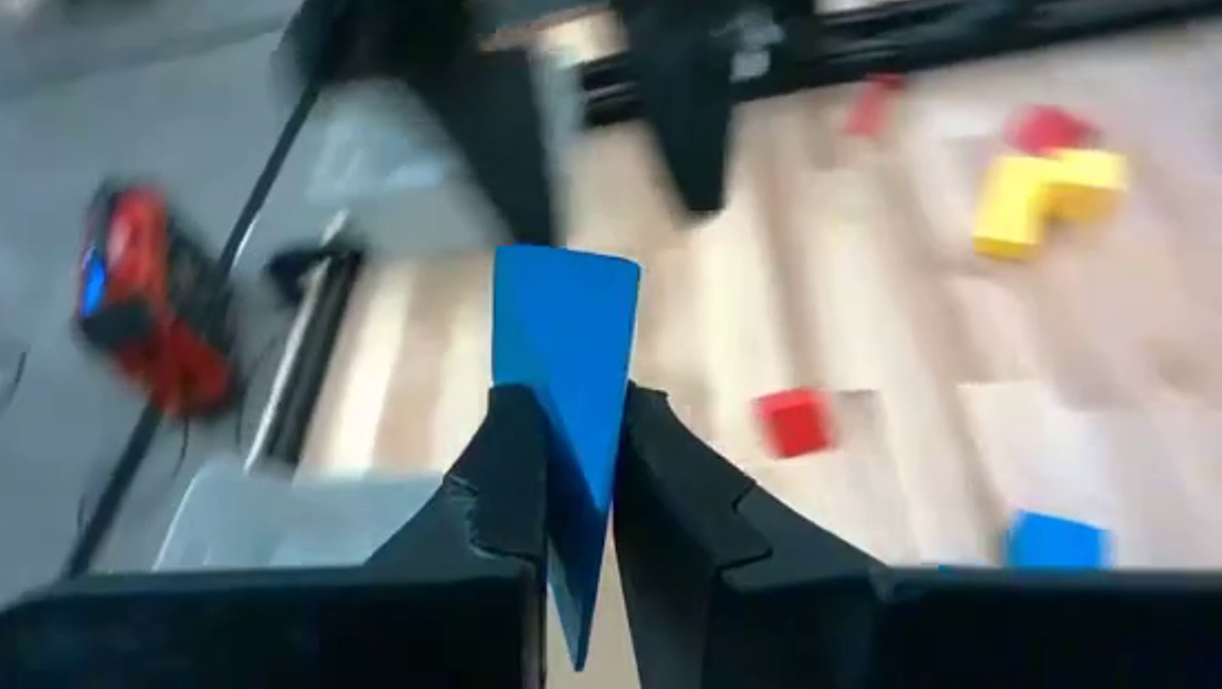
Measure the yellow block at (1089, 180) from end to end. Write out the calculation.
Actual size ≈ 4.0 cm
Edge pixels: (1089, 151), (1089, 220)
Size in pixels = 220 − 151 = 69 px
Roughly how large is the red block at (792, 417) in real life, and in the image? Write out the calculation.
Actual size ≈ 3.5 cm
Edge pixels: (786, 390), (801, 452)
Size in pixels = √((801 − 786)² + (452 − 390)²) = 64 px
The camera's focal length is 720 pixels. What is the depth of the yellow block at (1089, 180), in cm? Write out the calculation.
Distance = focal length × actual size ÷ size in pixels = 720 × 4.0 ÷ 69 = 41.7 cm
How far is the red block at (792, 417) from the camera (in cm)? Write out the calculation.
Distance = focal length × actual size ÷ size in pixels = 720 × 3.5 ÷ 64 = 39.4 cm
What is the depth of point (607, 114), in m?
0.612
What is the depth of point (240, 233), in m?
2.164
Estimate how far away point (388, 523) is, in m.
0.429
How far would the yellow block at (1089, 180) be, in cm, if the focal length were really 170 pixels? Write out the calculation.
Distance = focal length × actual size ÷ size in pixels = 170 × 4.0 ÷ 69 = 9.9 cm
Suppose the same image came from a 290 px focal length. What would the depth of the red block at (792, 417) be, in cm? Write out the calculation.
Distance = focal length × actual size ÷ size in pixels = 290 × 3.5 ÷ 64 = 15.9 cm
